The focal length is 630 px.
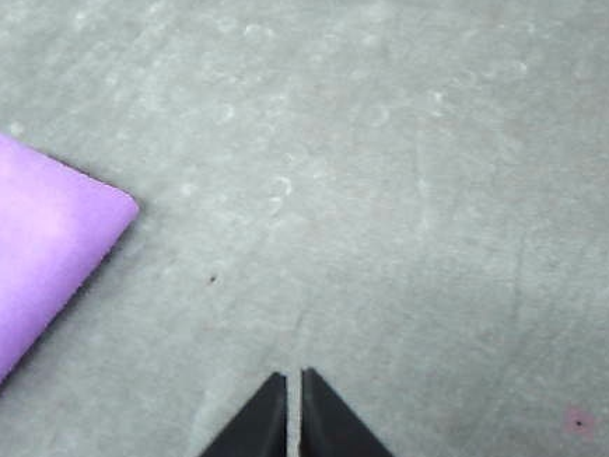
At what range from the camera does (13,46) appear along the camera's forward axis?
0.413m

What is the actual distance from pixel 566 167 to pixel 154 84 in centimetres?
22.6

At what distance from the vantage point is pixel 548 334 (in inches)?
9.68

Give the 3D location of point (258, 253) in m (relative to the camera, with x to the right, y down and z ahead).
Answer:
(-0.021, 0.011, 0.290)

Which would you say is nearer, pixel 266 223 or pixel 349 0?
pixel 266 223

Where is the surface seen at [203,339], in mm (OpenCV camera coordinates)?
(-43, 48, 271)

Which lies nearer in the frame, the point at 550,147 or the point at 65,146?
the point at 550,147

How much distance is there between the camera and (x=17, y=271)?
11.01 inches

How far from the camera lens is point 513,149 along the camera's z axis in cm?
29.6

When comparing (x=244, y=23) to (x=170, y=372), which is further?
(x=244, y=23)

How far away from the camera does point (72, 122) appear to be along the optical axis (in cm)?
36.1

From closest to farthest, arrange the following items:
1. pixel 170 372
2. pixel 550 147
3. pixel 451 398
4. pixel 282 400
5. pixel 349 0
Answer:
pixel 282 400 < pixel 451 398 < pixel 170 372 < pixel 550 147 < pixel 349 0

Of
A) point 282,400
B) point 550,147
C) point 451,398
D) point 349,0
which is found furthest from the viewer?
point 349,0

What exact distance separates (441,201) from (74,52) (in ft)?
0.830

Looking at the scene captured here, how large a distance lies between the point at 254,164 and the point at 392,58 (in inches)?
3.81

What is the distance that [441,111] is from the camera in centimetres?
31.7

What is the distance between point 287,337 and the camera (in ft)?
0.867

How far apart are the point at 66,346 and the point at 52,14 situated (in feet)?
0.822

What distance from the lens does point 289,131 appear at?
328mm

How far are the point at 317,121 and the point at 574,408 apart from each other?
0.180 meters

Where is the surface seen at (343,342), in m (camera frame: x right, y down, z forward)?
(0.016, 0.047, 0.258)

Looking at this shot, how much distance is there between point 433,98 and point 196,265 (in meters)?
0.145

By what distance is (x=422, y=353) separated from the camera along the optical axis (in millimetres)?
250
